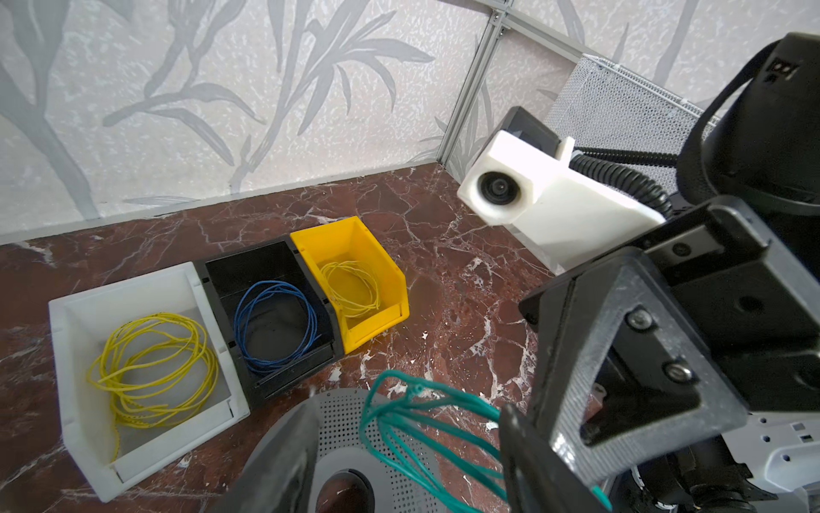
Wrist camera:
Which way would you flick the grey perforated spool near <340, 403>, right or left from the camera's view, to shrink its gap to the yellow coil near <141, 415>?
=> left
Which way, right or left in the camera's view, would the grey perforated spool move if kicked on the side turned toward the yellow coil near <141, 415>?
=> right
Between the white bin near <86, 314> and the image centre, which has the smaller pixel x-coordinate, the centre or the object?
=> the object
